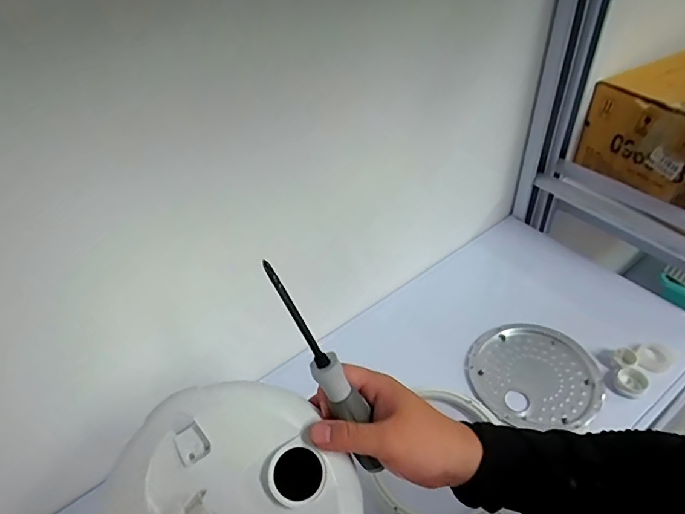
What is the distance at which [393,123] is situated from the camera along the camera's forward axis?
1.028 meters

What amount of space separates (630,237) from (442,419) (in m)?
0.726

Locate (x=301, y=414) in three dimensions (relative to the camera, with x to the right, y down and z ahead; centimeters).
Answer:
(-3.5, 13.2, 39.1)

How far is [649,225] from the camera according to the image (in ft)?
2.767

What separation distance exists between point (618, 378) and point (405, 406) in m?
0.485

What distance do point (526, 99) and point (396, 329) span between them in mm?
484

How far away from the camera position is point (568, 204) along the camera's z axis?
943 millimetres

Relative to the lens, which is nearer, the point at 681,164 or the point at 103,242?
the point at 103,242

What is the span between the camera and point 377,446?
35.4cm

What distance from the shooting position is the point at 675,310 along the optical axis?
0.818m

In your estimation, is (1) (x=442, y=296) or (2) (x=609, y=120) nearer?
(1) (x=442, y=296)

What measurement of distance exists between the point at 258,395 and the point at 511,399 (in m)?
0.437

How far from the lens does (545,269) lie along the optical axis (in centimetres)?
87.8

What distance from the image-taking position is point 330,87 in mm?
1048

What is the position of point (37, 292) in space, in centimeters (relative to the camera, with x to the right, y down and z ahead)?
(-46.5, 5.5, 69.9)

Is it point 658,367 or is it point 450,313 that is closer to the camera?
point 658,367

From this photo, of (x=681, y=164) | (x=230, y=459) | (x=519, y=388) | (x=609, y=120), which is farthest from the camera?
(x=609, y=120)

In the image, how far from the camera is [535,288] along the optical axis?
87.3 centimetres

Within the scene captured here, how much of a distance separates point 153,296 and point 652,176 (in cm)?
95.9

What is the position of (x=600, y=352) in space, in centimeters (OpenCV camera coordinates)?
(40.2, 15.0, 74.4)

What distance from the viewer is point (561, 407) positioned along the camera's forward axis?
674 mm

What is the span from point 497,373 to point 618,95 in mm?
637

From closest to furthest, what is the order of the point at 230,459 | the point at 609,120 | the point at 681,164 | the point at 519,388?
the point at 230,459 → the point at 519,388 → the point at 681,164 → the point at 609,120
